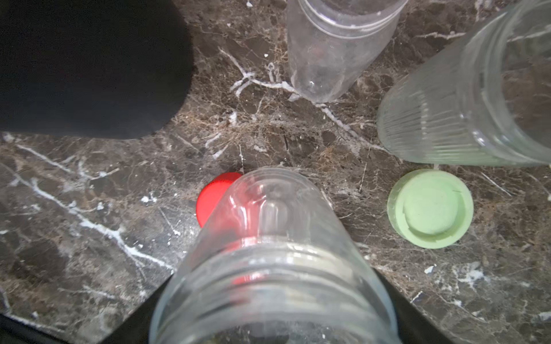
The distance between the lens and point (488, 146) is 0.101 m.
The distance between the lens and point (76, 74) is 0.120 m.
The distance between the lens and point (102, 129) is 0.177 m.
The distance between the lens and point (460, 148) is 0.114 m.
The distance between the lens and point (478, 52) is 0.096 m.
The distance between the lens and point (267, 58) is 0.223 m.
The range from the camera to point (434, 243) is 0.206 m.
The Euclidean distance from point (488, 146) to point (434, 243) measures 0.147 m.
